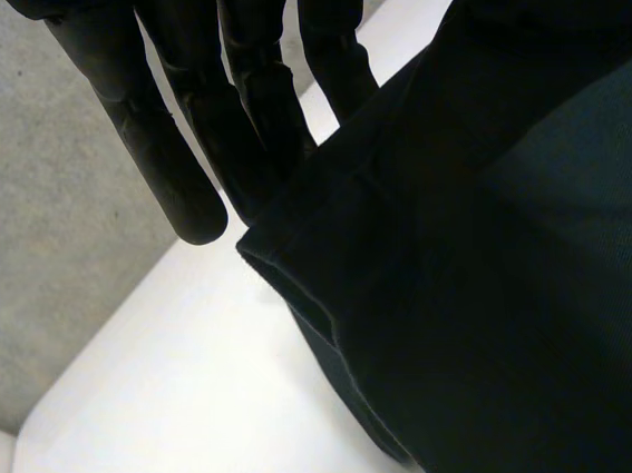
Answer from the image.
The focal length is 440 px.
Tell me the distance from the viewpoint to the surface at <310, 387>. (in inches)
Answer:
14 in
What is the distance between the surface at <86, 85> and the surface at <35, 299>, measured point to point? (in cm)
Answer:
33 cm
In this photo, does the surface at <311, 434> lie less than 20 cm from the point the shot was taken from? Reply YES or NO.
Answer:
NO
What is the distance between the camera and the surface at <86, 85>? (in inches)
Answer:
25 in
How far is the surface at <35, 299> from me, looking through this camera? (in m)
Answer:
0.65 m
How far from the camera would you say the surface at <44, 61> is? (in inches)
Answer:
23 in
